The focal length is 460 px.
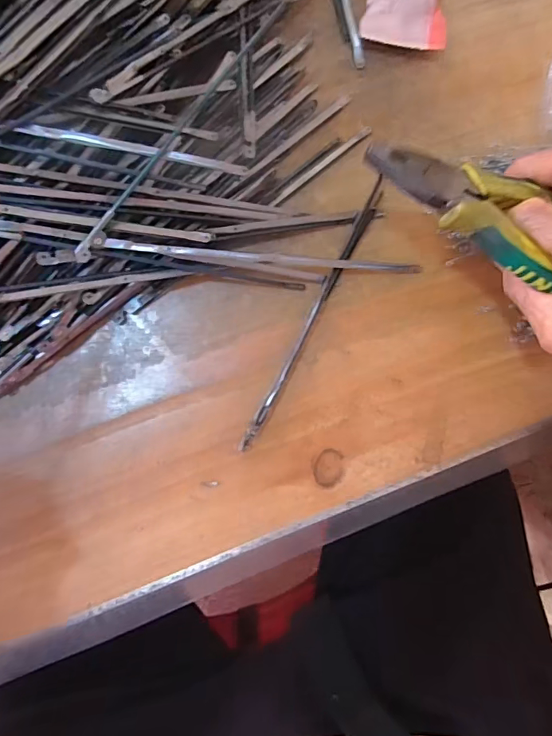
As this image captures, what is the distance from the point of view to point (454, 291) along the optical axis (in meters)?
0.272

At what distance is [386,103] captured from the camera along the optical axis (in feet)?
0.893

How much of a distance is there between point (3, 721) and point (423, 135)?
17.60 inches

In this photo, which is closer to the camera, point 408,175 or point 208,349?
point 408,175

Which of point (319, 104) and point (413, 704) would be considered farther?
point (413, 704)

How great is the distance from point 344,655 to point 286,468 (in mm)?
166

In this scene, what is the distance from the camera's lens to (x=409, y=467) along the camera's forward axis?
0.875 feet

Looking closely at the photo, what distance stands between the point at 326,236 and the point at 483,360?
12.0 cm

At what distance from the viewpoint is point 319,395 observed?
266mm

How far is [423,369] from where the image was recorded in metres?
0.271

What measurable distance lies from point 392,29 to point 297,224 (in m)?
0.138

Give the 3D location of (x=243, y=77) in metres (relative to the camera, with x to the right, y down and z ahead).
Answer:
(-0.018, -0.162, 0.241)

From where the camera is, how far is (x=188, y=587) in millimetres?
261

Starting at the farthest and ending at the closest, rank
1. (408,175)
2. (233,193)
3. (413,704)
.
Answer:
(413,704)
(233,193)
(408,175)

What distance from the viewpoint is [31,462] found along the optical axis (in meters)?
0.256

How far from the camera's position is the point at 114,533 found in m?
0.261

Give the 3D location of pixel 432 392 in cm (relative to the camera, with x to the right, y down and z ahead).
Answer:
(9.3, 1.3, 27.0)

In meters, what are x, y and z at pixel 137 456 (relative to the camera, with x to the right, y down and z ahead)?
(-0.075, 0.047, 0.262)

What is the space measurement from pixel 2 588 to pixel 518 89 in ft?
1.374

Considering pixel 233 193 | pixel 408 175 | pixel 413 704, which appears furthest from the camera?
pixel 413 704

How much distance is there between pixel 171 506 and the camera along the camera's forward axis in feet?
0.859

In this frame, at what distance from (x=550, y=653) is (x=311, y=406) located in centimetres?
27.0
